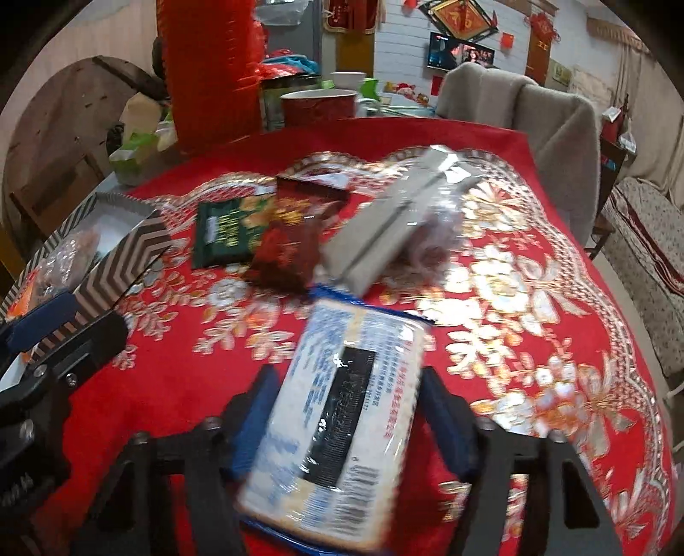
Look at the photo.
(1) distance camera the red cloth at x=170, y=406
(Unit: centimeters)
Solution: 11.3 centimeters, roughly.
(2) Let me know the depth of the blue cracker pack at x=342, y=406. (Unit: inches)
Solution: That's 3.9 inches.
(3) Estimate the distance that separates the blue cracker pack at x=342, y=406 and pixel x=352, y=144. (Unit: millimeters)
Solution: Just about 252 millimeters.
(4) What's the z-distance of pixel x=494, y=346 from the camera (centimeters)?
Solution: Estimated at 13.7 centimeters.
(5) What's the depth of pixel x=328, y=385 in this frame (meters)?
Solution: 0.104 meters or so.
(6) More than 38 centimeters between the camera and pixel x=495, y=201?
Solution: No
